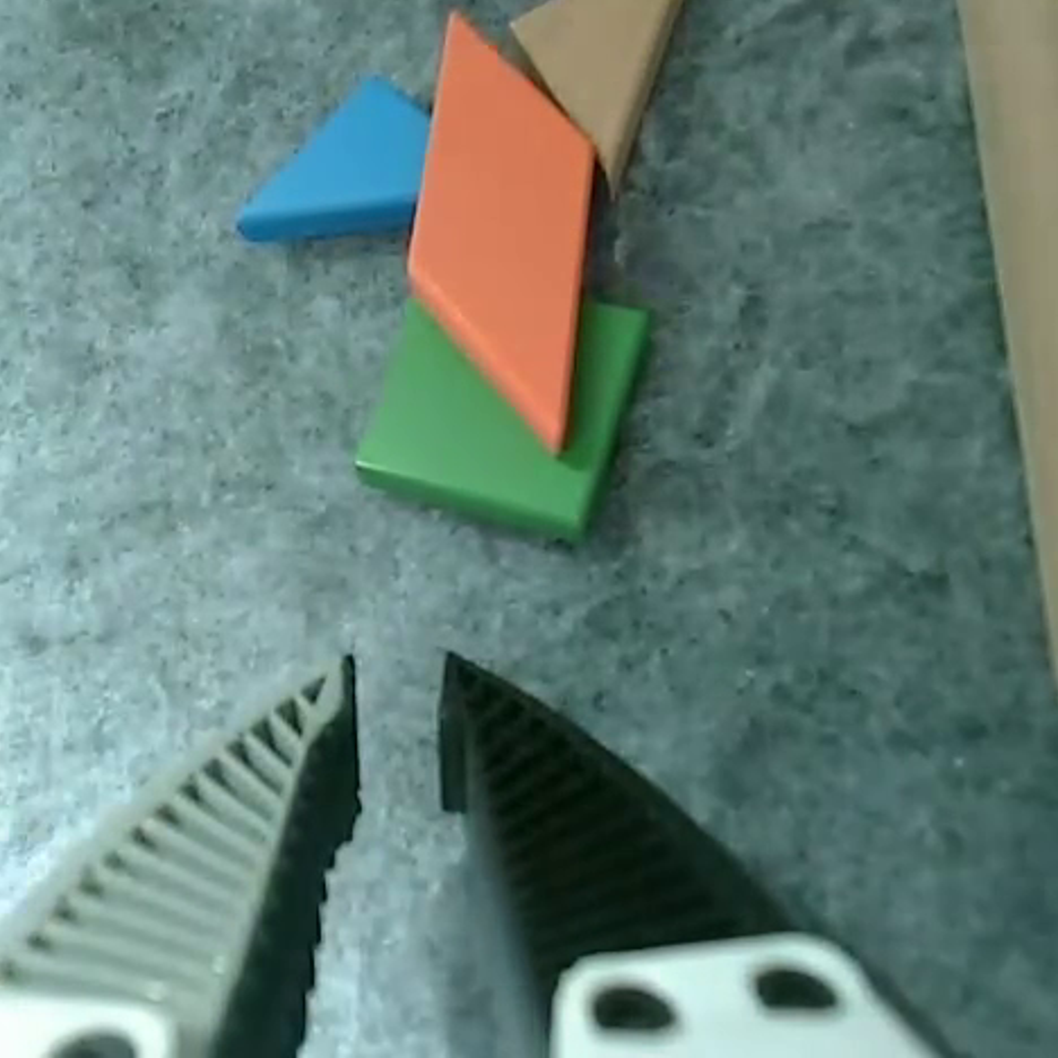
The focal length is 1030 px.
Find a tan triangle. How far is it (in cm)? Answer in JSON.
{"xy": [609, 41], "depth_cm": 15.1}
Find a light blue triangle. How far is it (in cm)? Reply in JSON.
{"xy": [337, 177], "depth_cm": 15.2}
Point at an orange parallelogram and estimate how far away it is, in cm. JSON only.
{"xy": [507, 224], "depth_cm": 14.5}
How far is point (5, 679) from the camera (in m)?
0.15
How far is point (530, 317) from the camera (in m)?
0.14
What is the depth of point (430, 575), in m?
0.14
